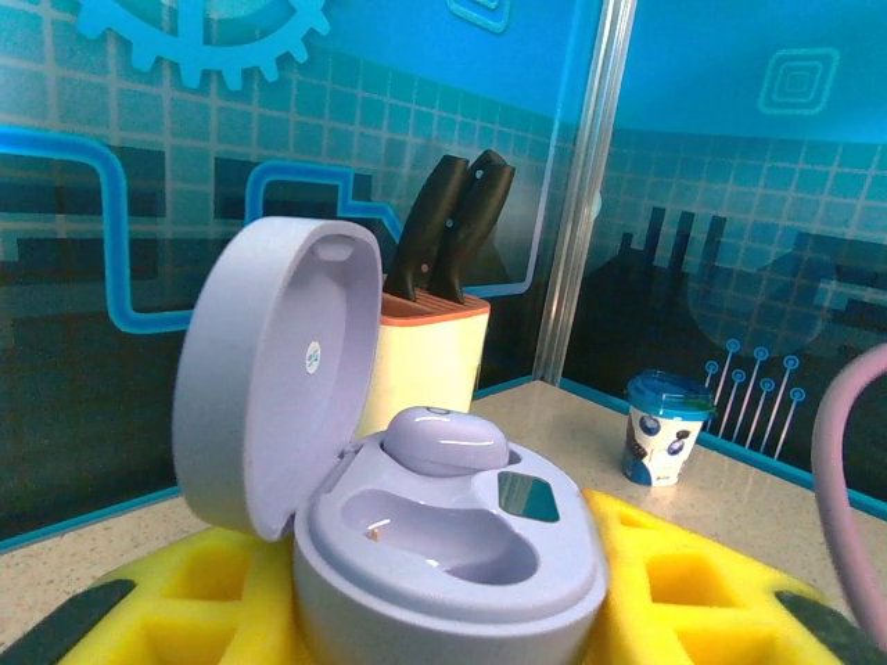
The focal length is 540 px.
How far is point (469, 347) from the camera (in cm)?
43.5
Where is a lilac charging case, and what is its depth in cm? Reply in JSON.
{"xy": [478, 568], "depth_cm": 6.6}
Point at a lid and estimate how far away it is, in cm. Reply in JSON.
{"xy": [322, 294], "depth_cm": 8.6}
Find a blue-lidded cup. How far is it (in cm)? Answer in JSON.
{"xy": [672, 405], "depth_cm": 56.8}
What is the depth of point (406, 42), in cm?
56.8
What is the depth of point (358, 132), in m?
0.557
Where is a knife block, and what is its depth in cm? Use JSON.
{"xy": [430, 349], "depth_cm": 39.7}
